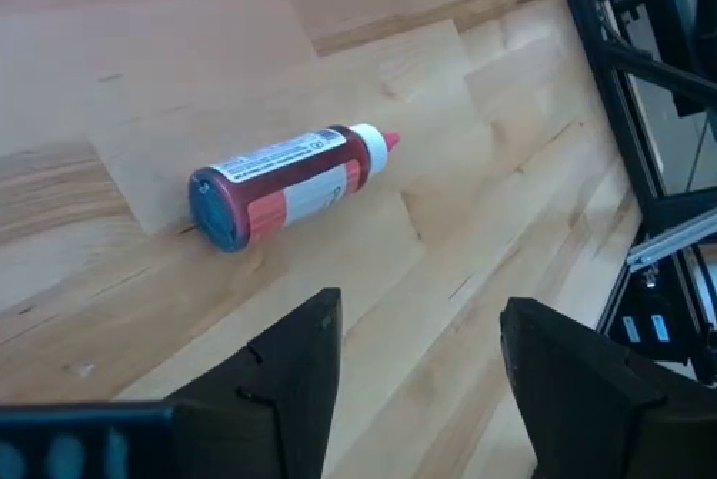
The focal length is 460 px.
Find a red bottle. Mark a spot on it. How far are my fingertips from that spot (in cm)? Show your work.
Where the fingertips would meet: pixel (426, 311), depth ~ 11.0 cm
Red bottle: pixel (286, 183), depth ~ 18.6 cm
Forward = object depth - fingertip depth = 18.6 - 11.0 = 7.6 cm
Right of the fingertips ~ -4.9 cm
Down from the fingertips ~ -3.8 cm
Total distance = sqrt(forward**2 + right**2 + down**2) = sqrt(7.6**2 + (-4.9)**2 + (-3.8)**2) = 9.8 cm
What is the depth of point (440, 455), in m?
0.273
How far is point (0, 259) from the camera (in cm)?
14.3
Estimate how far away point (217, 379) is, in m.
0.063
